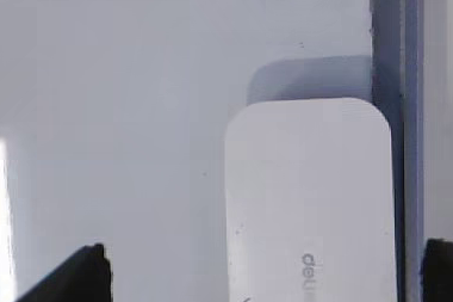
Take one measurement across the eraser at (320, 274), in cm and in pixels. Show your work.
Real span ≈ 6.2 cm
Endpoints: (228, 278), (395, 272)
Span in the image = sqrt((395 - 228)^2 + (278 - 272)^2) = 167 px
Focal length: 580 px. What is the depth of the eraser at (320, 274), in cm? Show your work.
Depth = focal length * real span / span in the image = 580 * 6.2 / 167 = 21.5 cm
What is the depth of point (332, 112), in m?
0.215
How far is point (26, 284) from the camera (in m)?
0.259
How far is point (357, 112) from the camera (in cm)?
21.4
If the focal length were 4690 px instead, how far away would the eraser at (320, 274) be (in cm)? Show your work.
Depth = focal length * real span / span in the image = 4690 * 6.2 / 167 = 174.1 cm
